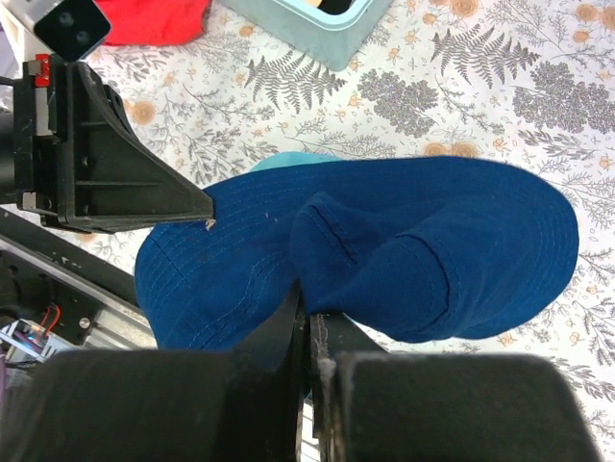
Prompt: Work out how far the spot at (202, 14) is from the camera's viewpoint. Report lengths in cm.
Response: Somewhere near 58.5 cm.

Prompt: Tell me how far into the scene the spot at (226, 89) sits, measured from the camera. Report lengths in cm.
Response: It's roughly 59.0 cm from the lens.

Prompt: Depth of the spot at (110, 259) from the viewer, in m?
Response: Roughly 0.574 m.

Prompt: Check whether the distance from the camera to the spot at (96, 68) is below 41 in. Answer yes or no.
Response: Yes.

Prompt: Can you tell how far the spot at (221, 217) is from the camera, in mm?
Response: Close to 240 mm.

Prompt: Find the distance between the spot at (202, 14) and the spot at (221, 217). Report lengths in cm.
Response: Roughly 49.3 cm in a straight line.

